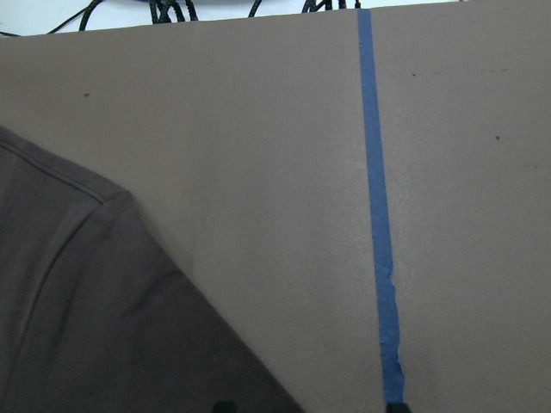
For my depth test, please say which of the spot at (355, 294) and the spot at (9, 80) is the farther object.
spot at (9, 80)

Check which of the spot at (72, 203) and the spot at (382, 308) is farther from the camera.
spot at (72, 203)

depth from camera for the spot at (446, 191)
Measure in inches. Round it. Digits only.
9

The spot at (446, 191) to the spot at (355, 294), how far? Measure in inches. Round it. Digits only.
3

